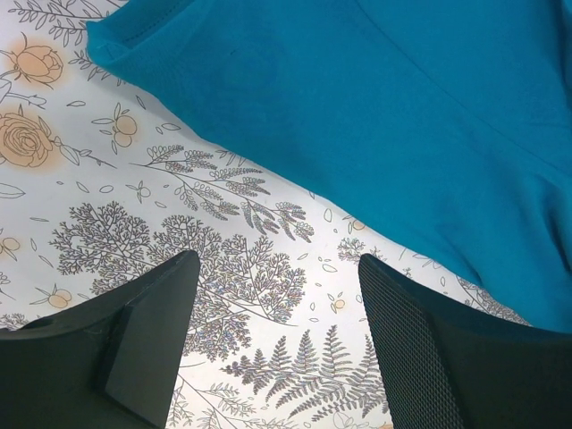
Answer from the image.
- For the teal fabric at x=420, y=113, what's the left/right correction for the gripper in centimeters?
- right by 7.5cm
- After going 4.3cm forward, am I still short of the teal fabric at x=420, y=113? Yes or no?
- yes
